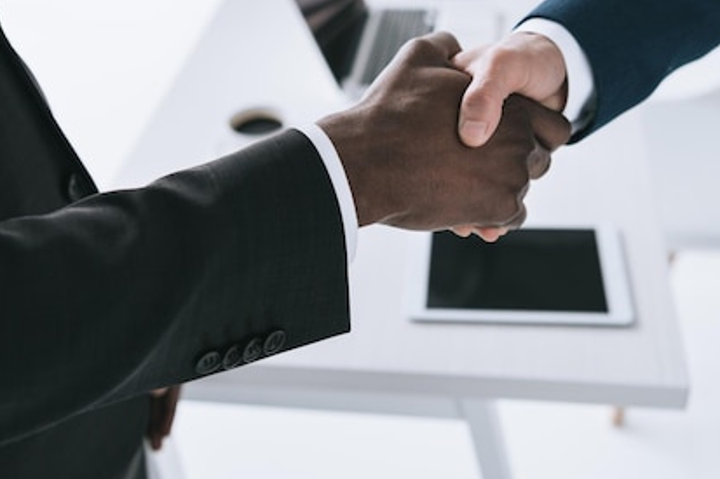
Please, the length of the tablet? 0.23 metres
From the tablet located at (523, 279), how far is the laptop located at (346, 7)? 0.59 metres
